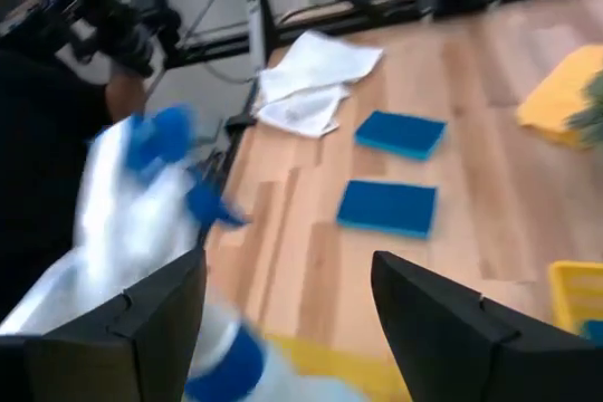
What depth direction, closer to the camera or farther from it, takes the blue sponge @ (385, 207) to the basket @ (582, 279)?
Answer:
closer
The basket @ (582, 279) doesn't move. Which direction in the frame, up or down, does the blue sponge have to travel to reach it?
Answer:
down
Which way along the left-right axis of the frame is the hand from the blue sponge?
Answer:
left
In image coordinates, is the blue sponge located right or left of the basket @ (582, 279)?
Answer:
left
